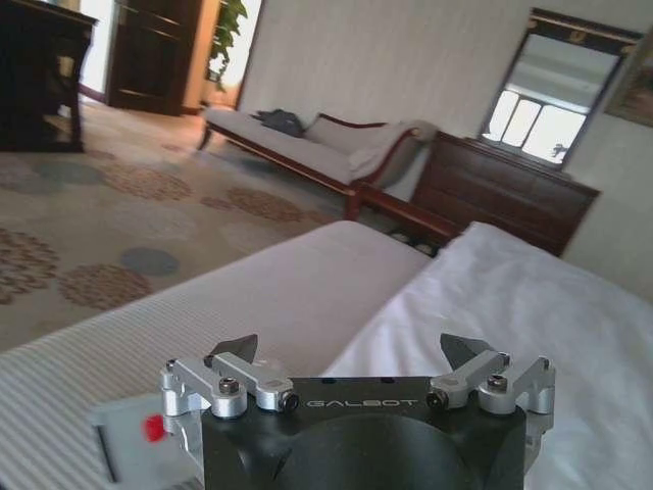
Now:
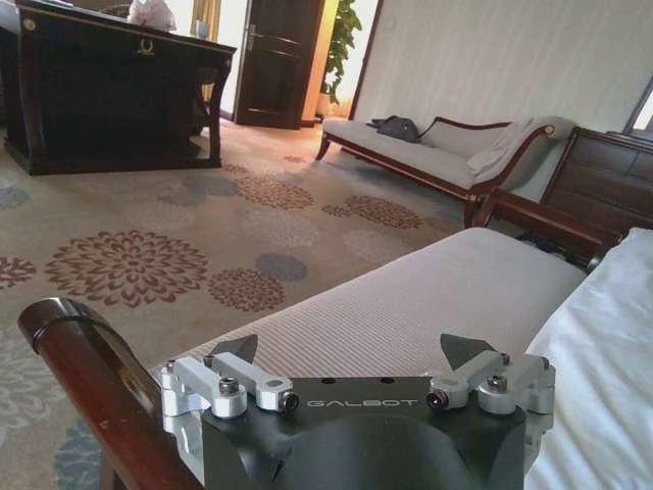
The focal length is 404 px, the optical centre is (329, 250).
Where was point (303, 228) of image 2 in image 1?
[177, 220]
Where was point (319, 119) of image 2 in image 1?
[204, 107]
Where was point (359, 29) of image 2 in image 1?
[245, 17]
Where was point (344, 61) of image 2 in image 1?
[229, 49]
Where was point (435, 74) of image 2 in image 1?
[318, 71]
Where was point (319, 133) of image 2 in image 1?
[202, 121]
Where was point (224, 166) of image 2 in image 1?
[89, 152]
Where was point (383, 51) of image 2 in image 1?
[268, 43]
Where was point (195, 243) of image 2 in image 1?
[44, 237]
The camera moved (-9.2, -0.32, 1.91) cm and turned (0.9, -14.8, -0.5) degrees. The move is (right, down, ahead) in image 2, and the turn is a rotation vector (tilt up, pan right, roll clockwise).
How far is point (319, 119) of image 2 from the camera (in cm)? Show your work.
In image 1: (204, 107)
Lens distortion: small
With the camera's turn undone = (204, 107) rotated by (-0.9, 14.8, 0.5) degrees = (314, 120)
Disparity in x = 314 - 319 = -5 px, too small to triangulate
Estimated depth ≈ 553.2 cm
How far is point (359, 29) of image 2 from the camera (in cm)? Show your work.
In image 1: (245, 17)
Lens distortion: small
With the camera's turn undone = (245, 17) rotated by (-0.9, 14.8, 0.5) degrees = (353, 29)
Disparity in x = 353 - 359 = -6 px, too small to triangulate
Estimated depth ≈ 502.0 cm
